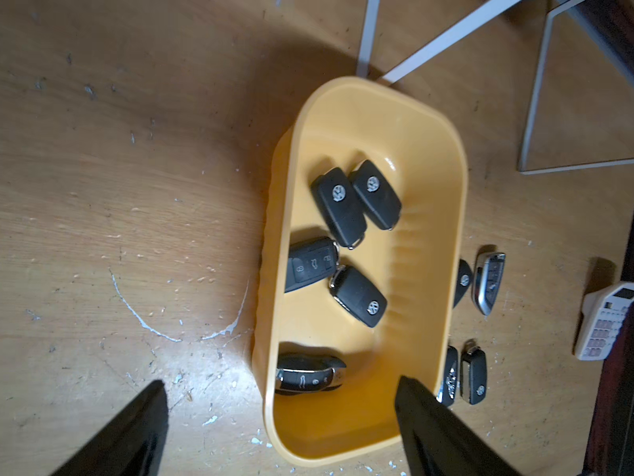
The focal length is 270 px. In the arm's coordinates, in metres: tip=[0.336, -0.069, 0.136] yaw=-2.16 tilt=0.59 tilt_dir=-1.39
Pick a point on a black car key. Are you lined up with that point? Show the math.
Black car key: pixel (333, 194)
Spot straight below the gripper: (207, 297)
Gap right in the picture ≈ 0.104 m
Gap up in the picture ≈ 0.078 m
Picture right, in the arm's axes = (cos(yaw), sin(yaw)) = (cos(-2.16), sin(-2.16)) = (-0.556, -0.831)
Picture up, in the arm's axes = (-sin(yaw), cos(yaw)) = (0.831, -0.556)
Move = gap right × picture right + gap up × picture up = 0.104 × (-0.556, -0.831) + 0.078 × (0.831, -0.556) = (0.007, -0.130) m
New position = tip + move = (0.336, -0.069) + (0.007, -0.130) = (0.343, -0.199) m
Distance to move = √(0.007² + (-0.130)²) = 0.130 m
Lined up (within 0.02 m)? 0.130 ≥ 0.02, so no
